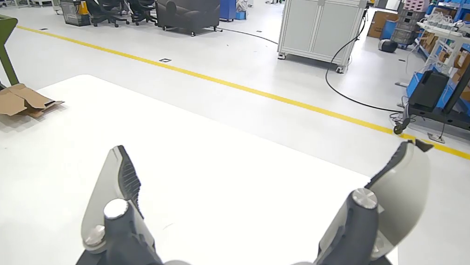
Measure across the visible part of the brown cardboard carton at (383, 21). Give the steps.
True size ~ 59.0 cm
Edges: (378, 37), (387, 11)
Size in pixels = sqrt((387 - 378)**2 + (37 - 11)**2) = 28 px
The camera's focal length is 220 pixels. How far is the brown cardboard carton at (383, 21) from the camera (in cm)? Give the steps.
Distance from the camera = focal length * true size / size in pixels = 220 * 59.0 / 28 = 463.6 cm
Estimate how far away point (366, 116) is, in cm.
207.4
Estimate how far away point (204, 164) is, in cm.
48.0
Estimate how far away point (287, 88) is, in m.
2.388
